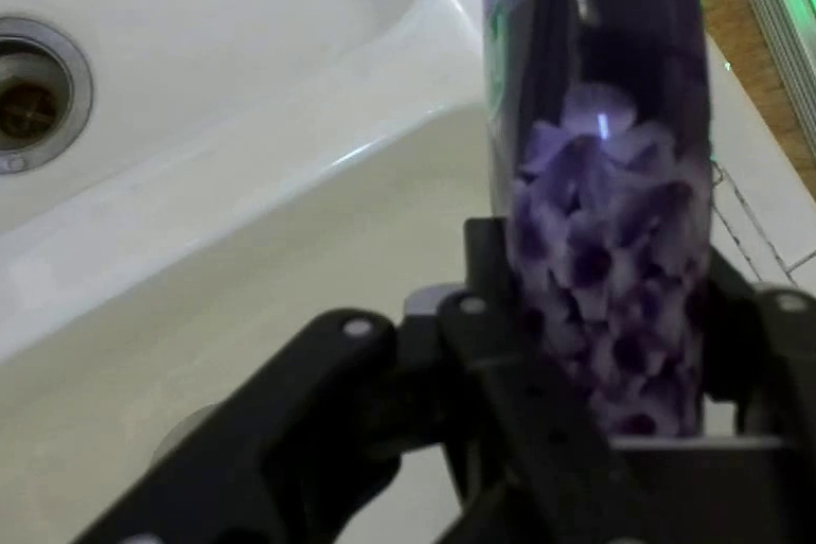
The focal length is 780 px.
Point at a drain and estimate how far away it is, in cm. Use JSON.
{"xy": [2, 82], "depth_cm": 55.5}
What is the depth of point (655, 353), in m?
0.129
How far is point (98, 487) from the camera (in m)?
0.508
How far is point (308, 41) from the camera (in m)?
0.582
